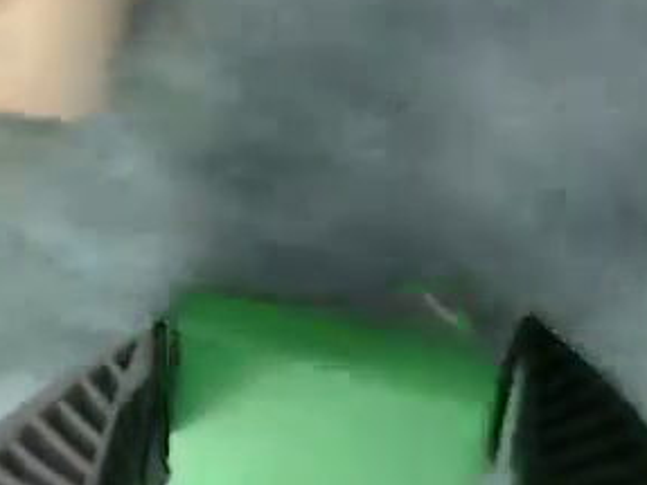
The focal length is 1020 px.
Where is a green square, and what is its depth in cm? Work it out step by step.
Position in the image: (334, 427)
Edges: (172, 436), (489, 466)
Apparent size = √((489 - 172)² + (466 - 436)²) = 318 px
Actual size ≈ 3.7 cm
Depth = focal length × actual size / apparent size = 1020 × 3.7 / 318 = 11.9 cm
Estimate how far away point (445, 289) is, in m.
0.125
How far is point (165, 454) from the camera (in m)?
0.119
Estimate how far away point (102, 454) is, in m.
0.100
